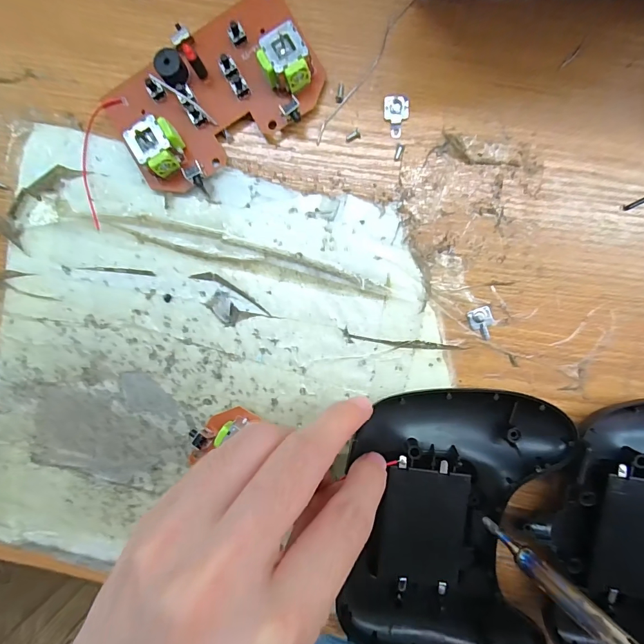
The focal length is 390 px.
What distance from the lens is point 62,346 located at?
194 millimetres

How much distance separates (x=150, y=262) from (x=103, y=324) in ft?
0.12

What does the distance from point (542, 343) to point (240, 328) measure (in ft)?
0.45

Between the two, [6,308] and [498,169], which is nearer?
[498,169]

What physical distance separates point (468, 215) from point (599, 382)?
94 mm

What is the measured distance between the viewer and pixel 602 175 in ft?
0.55

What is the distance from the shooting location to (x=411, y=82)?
0.17m

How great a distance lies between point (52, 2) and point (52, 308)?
0.14 metres

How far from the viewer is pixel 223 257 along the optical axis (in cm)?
18.3

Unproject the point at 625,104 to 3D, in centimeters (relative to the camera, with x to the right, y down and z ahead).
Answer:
(12.7, -9.1, 16.7)

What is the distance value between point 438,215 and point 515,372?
0.08m

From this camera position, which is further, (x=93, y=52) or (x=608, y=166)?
(x=93, y=52)

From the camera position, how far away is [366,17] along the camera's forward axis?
179 millimetres

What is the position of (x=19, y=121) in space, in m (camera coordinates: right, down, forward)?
(-0.140, -0.092, 0.194)

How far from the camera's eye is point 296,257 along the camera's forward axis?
0.18 m

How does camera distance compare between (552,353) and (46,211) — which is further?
(46,211)

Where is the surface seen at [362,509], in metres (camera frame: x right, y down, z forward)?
(0.014, 0.062, 0.126)

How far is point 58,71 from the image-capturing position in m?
0.19

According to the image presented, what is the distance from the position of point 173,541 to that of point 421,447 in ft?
0.35

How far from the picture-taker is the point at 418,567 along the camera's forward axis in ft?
0.54

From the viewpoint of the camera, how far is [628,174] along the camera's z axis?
0.548 feet
